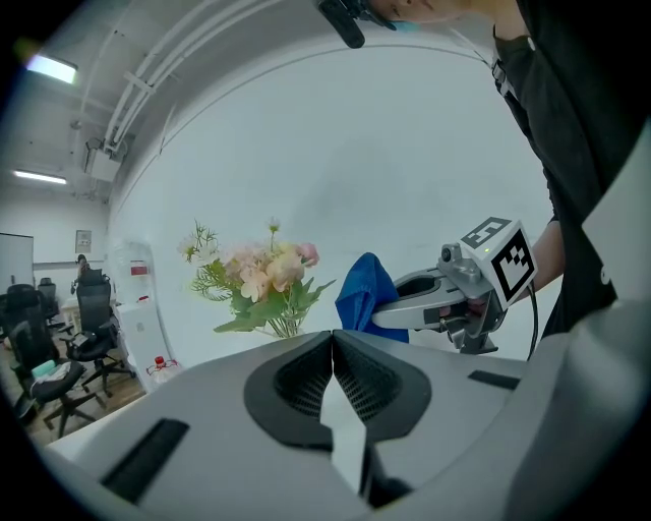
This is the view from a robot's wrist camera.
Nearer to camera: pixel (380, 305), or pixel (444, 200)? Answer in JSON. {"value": "pixel (380, 305)"}
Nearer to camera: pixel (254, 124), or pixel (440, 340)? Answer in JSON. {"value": "pixel (440, 340)"}
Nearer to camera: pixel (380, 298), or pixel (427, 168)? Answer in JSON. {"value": "pixel (380, 298)"}
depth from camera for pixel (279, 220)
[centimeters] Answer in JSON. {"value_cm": 50.1}
